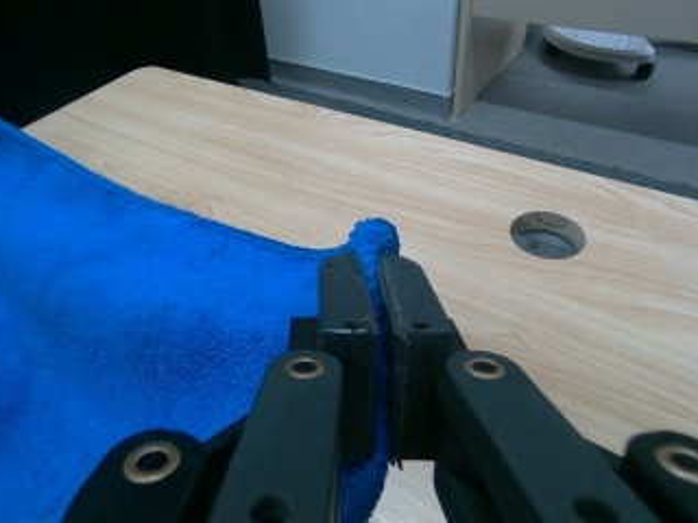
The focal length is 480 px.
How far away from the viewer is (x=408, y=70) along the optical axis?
154.5cm

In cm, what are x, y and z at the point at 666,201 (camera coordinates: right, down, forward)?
(23.1, -4.4, 35.6)

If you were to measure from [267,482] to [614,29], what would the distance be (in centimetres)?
149.6

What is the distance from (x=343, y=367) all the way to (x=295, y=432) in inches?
0.79

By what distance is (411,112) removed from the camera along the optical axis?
160.2 centimetres

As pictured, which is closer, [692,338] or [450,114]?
[692,338]

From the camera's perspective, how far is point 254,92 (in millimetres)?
531

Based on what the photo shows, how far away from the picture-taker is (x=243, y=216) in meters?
0.376

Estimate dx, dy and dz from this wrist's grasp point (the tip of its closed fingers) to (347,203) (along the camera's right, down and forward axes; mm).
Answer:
(-4, -52, 267)

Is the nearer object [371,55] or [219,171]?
[219,171]

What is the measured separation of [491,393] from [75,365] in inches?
5.26

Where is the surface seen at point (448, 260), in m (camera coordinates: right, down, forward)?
(0.067, -0.001, 0.329)

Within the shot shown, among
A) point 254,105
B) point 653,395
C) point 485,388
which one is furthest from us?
point 254,105

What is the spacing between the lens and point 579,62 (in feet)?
5.755

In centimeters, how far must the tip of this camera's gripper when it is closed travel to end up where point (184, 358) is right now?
4.9

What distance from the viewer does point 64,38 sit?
1.076 metres

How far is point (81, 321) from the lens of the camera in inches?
6.14

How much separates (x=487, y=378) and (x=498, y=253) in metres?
0.276

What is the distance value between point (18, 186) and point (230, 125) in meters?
0.310

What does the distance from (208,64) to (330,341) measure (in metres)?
1.571

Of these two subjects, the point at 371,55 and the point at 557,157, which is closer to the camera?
the point at 557,157

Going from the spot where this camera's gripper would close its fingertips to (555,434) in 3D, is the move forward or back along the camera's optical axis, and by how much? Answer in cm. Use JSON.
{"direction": "back", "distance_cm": 5.6}

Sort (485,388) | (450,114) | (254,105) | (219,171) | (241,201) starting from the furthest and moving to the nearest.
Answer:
1. (450,114)
2. (254,105)
3. (219,171)
4. (241,201)
5. (485,388)

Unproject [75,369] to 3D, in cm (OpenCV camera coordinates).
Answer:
(-8.6, 3.4, 14.3)

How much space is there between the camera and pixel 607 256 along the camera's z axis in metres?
0.321

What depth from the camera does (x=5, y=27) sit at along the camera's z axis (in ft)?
3.161

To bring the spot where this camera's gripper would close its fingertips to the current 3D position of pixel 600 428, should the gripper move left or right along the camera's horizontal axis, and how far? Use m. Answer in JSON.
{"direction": "right", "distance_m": 0.122}
